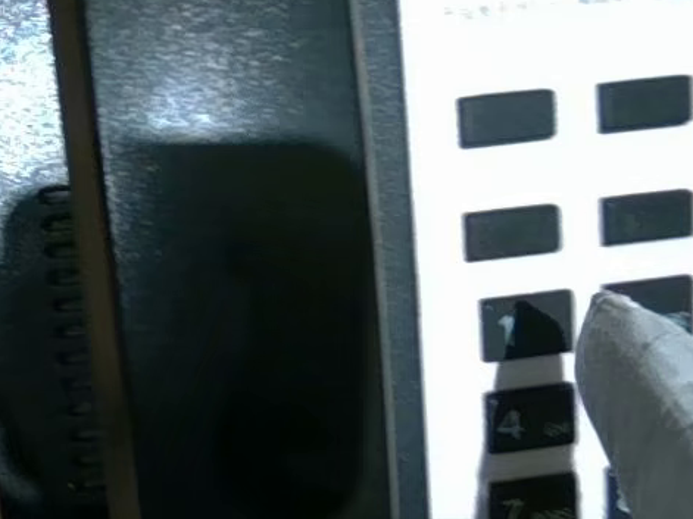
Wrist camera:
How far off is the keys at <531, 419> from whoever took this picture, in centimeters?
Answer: 16.0 centimeters
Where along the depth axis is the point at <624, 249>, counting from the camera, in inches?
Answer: 6.3 inches
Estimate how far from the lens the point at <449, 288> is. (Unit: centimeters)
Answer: 15.5 centimeters
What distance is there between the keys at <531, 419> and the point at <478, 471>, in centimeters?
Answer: 1.2 centimeters
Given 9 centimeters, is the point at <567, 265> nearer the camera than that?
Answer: no
